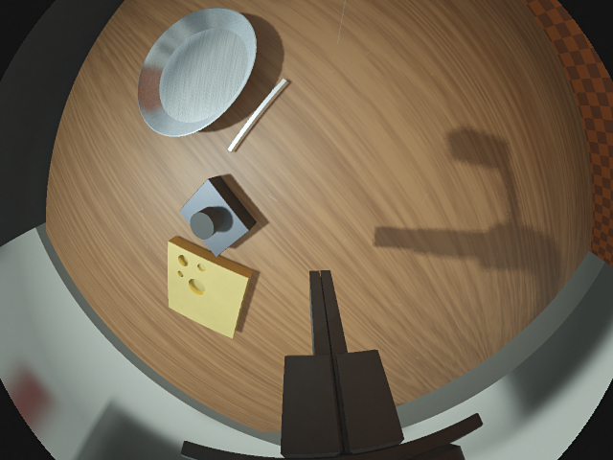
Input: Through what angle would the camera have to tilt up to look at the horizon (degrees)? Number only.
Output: 69
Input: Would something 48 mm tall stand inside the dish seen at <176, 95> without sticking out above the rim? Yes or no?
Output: No
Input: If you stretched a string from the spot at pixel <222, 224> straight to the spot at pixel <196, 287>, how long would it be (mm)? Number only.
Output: 112
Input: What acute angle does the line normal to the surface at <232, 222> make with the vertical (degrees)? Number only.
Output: 0
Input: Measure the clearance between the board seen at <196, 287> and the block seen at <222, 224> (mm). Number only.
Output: 14
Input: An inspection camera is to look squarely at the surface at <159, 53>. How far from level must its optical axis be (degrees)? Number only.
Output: 33
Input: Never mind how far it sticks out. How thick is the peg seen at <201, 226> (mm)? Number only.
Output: 25
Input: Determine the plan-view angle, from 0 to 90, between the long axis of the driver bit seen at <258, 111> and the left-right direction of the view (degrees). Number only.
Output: 50
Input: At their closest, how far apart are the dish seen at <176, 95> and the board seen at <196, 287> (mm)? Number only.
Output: 117
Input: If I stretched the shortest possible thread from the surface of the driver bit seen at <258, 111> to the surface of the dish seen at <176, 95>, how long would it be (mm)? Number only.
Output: 22
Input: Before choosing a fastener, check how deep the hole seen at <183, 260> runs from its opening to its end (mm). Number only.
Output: 8
